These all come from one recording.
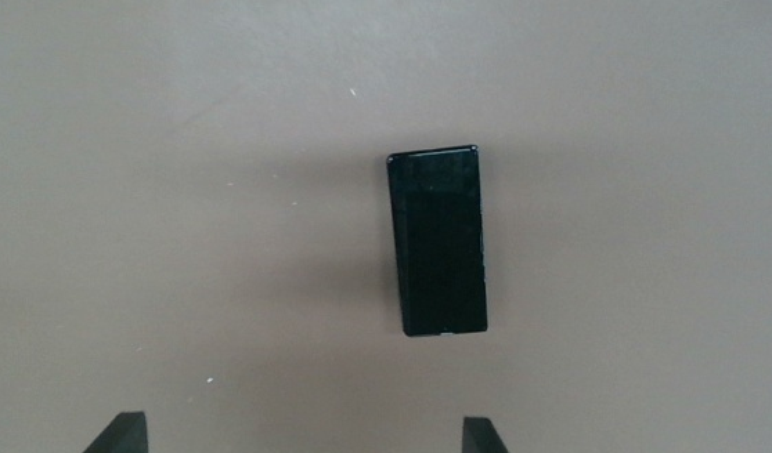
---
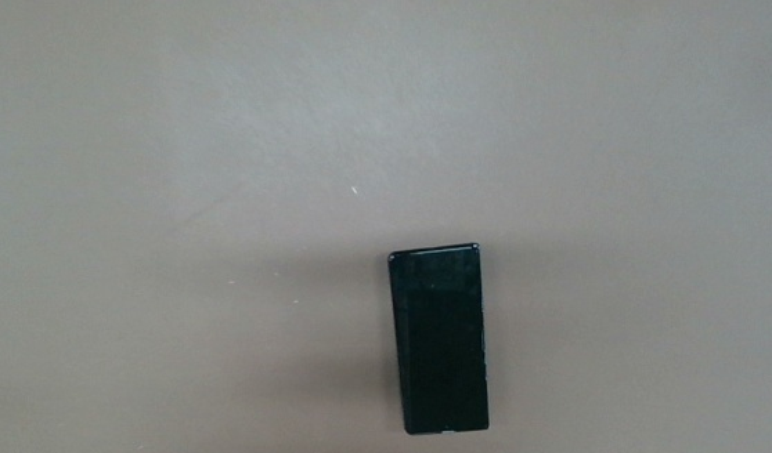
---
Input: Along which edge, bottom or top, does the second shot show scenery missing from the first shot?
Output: top
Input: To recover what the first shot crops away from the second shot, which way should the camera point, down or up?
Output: up
